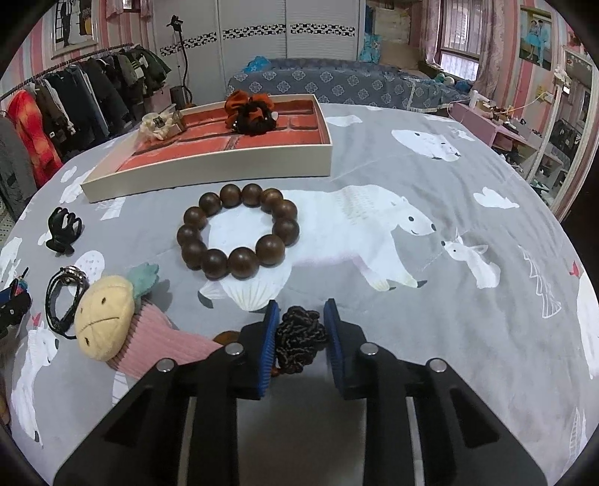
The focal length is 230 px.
For this photo, is the spot at x=145, y=268 or the spot at x=179, y=363 closer to the camera? spot at x=179, y=363
What's the range from the camera to the spot at x=392, y=357 in centimeters? Just the number. 6.8
Please report the distance between the lens and the spot at x=231, y=114. Give it in centimeters. Just the number. 32.0
Tell me how far into the scene the spot at x=375, y=404 sits, measured from the camera. Give it in centimeters. Just the number. 4.9
Find the depth of the spot at x=123, y=185. Give it in centimeters. Just the number. 21.0
